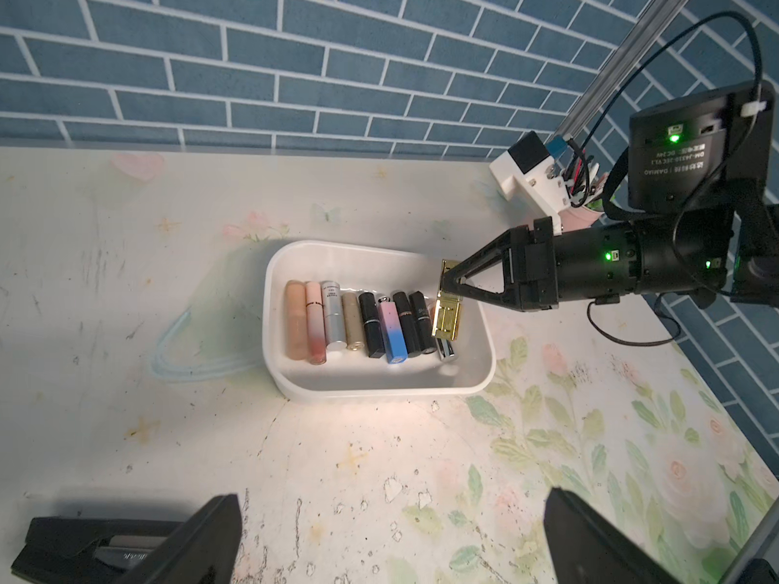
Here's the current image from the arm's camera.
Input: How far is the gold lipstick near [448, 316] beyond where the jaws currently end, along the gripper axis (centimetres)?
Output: Estimated 23.3 centimetres.
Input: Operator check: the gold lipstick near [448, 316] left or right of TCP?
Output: Right for the gold lipstick near [448, 316].
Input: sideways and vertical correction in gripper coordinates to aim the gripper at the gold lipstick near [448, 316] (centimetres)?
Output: It's 5.7 centimetres right and 6.6 centimetres down in the gripper's frame.
